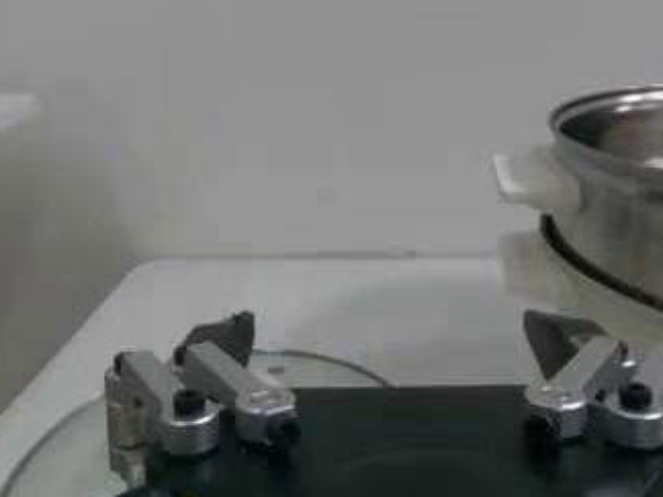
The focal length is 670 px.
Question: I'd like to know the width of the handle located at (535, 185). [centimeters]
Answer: Maybe 4.3cm.

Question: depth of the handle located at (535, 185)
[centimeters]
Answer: Around 39.2cm.

